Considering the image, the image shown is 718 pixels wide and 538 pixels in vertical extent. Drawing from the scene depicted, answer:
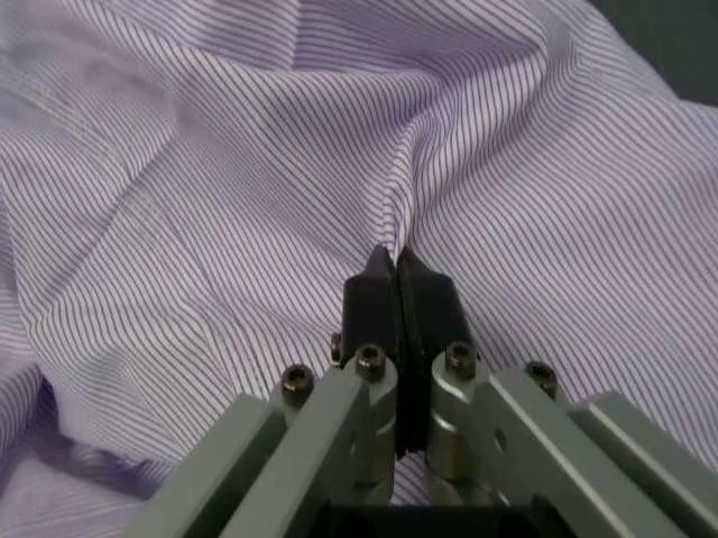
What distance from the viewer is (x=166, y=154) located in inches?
6.86

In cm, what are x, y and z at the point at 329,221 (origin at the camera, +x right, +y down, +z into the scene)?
(-1.2, -1.7, 16.2)

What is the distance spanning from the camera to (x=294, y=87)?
15.1cm

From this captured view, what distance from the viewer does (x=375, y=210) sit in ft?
0.52

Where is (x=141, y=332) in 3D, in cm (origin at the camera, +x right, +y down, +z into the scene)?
(-9.4, 2.0, 15.8)

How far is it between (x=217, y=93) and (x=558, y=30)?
0.15m

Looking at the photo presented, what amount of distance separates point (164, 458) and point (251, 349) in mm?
52

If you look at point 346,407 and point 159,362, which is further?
point 159,362

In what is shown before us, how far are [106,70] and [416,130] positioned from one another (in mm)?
154

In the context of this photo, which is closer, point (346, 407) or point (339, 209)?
point (346, 407)

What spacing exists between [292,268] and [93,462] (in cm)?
11.5

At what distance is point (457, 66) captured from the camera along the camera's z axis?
157mm

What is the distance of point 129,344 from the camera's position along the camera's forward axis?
0.16 metres

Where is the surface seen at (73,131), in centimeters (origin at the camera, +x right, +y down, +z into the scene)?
(-14.5, -5.4, 18.5)

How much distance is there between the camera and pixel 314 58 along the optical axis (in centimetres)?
15.9

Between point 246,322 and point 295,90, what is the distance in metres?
0.08

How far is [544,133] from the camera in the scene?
0.16 m

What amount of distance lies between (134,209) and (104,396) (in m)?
0.07

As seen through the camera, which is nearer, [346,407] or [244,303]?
[346,407]

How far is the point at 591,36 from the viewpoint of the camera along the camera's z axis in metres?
0.16

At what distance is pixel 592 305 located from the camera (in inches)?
5.88
